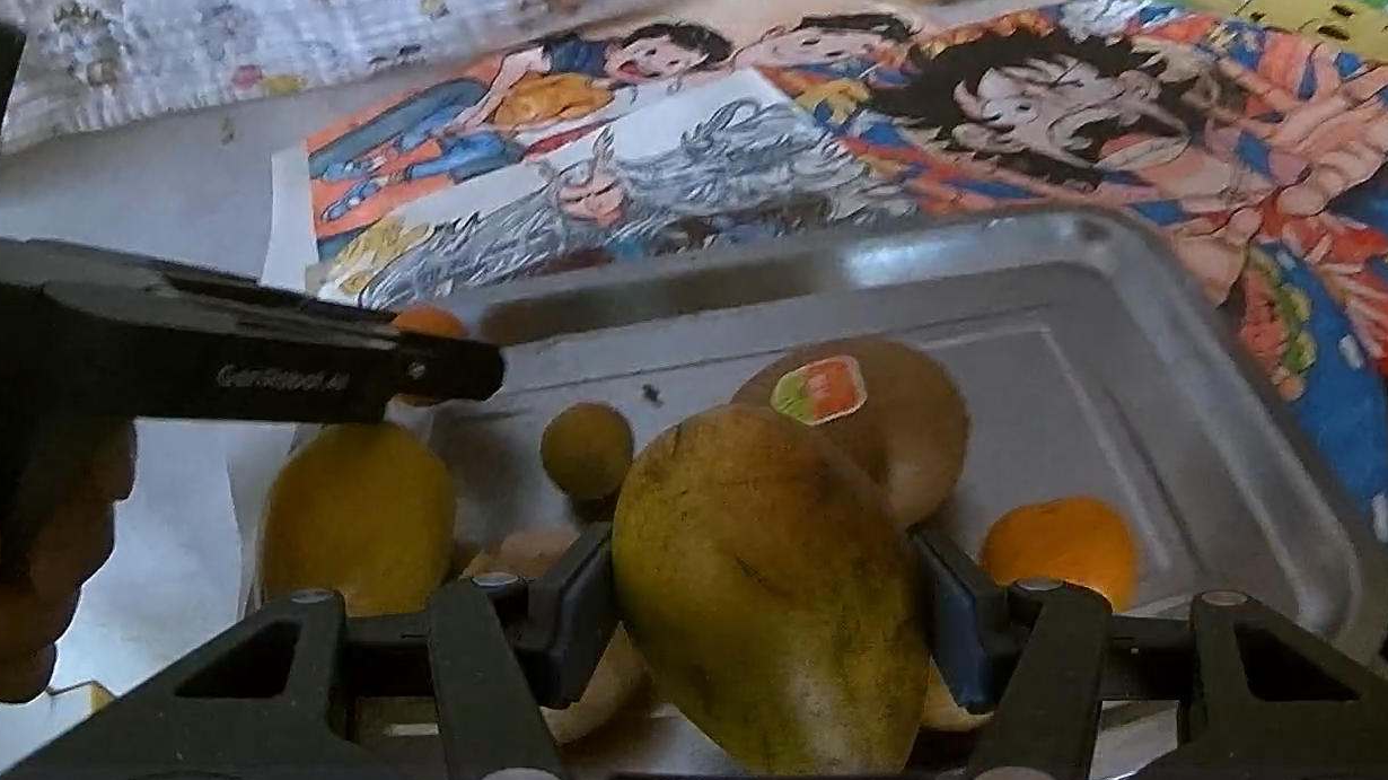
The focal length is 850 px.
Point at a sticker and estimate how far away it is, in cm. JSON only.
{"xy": [818, 393], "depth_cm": 19.7}
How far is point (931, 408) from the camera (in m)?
0.199
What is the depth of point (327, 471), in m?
0.196
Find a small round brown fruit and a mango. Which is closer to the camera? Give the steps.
Small round brown fruit: at (587, 444), depth ≈ 23.5 cm
Mango: at (769, 602), depth ≈ 11.1 cm
Compare the depths: 11.1 < 23.5
Answer: mango
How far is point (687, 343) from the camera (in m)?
0.289
